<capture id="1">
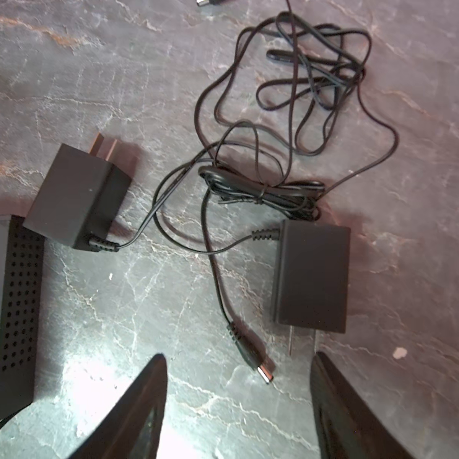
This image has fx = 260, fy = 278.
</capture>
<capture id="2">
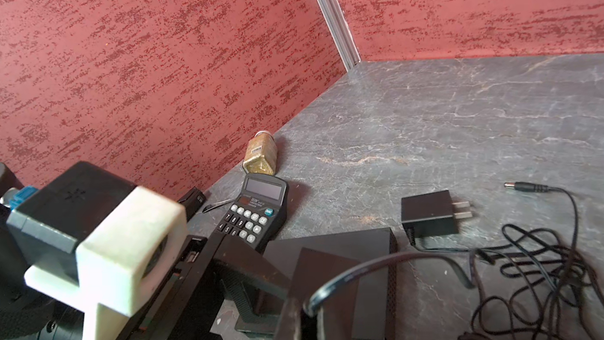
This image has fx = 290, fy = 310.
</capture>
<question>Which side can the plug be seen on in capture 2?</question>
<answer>Right.</answer>
